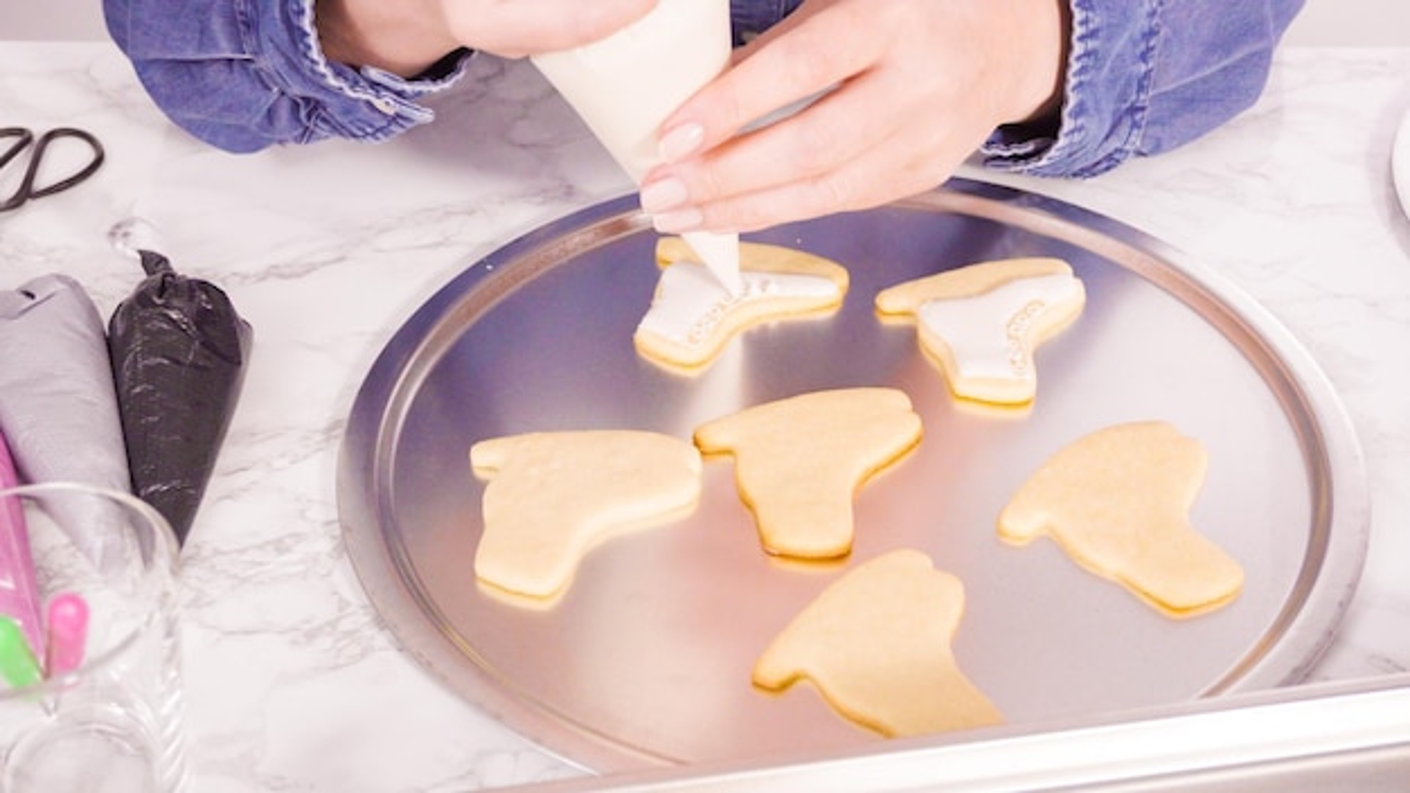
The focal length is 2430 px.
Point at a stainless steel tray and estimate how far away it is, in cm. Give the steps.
Position in the image: (942, 496)
Opposite edges: (338, 496), (1357, 469)
Size in the image = √((1357 − 338)² + (496 − 469)²) = 1019 px
Physical size ≈ 39.7 cm
Depth = focal length × physical size / size in the image = 2430 × 39.7 / 1019 = 94.7 cm
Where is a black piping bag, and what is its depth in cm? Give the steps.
Position in the image: (176, 384)
Opposite edges: (170, 262), (176, 537)
Size in the image = √((176 − 170)² + (537 − 262)²) = 275 px
Physical size ≈ 11.0 cm
Depth = focal length × physical size / size in the image = 2430 × 11.0 / 275 = 97.2 cm
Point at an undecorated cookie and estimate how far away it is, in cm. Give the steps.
Position in the image: (884, 649)
Opposite edges: (789, 625), (1001, 715)
Size in the image = √((1001 − 789)² + (715 − 625)²) = 230 px
Physical size ≈ 8.3 cm
Depth = focal length × physical size / size in the image = 2430 × 8.3 / 230 = 87.7 cm
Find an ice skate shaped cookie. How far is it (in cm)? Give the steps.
Position in the image: (1129, 517)
Opposite edges: (1043, 465), (1242, 586)
Size in the image = √((1242 − 1043)² + (586 − 465)²) = 233 px
Physical size ≈ 8.8 cm
Depth = focal length × physical size / size in the image = 2430 × 8.8 / 233 = 91.8 cm
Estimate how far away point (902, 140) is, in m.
1.015
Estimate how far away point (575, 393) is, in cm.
99.9
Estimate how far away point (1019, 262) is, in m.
1.047
